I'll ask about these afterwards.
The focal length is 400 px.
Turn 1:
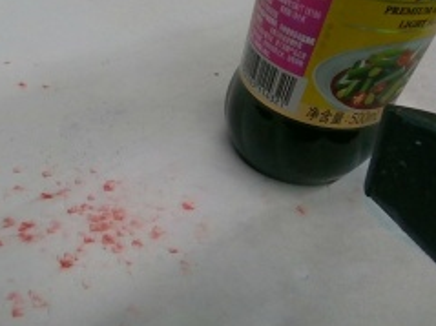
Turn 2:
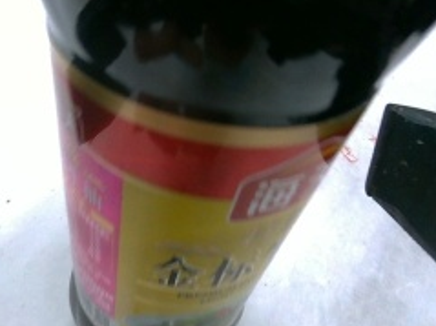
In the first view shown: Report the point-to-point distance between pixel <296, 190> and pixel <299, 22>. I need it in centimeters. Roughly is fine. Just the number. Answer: 9
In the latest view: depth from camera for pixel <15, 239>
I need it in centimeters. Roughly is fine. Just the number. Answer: 23
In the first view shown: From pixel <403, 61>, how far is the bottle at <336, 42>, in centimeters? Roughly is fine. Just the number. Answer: 3
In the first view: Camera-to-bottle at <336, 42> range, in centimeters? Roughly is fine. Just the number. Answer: 16
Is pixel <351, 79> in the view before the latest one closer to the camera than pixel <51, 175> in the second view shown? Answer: yes
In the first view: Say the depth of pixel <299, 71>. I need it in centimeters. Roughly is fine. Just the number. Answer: 17
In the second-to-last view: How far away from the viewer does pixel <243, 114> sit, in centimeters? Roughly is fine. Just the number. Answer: 20
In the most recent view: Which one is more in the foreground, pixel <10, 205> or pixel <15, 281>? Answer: pixel <15, 281>
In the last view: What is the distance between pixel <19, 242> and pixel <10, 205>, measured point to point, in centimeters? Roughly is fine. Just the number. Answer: 3
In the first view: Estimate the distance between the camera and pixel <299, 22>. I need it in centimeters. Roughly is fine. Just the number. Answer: 16
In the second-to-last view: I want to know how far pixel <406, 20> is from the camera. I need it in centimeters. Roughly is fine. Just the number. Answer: 15
